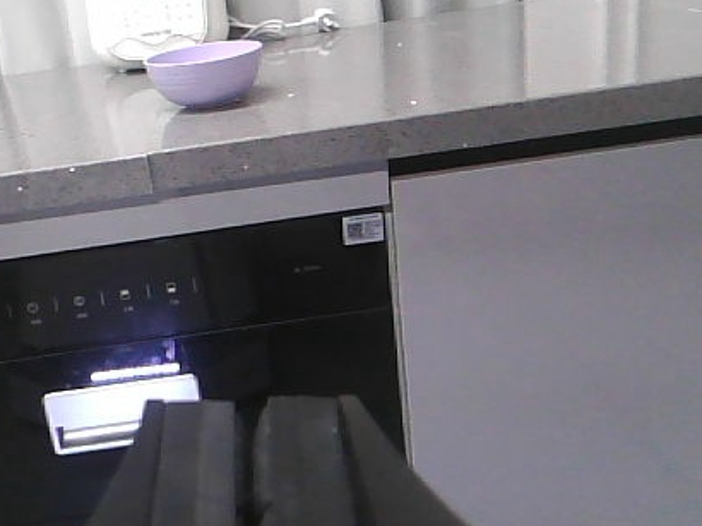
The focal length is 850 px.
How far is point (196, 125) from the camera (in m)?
0.88
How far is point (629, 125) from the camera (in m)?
0.82
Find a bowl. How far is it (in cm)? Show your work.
Location: (206, 74)
Endpoints: (157, 85), (259, 64)
Apparent span = sqrt((259 - 157)^2 + (85 - 64)^2) = 104 px
True span: about 11.4 cm
Depth = focal length * true span / apparent span = 850 * 11.4 / 104 = 93.2 cm
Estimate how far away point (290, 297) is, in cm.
86.7
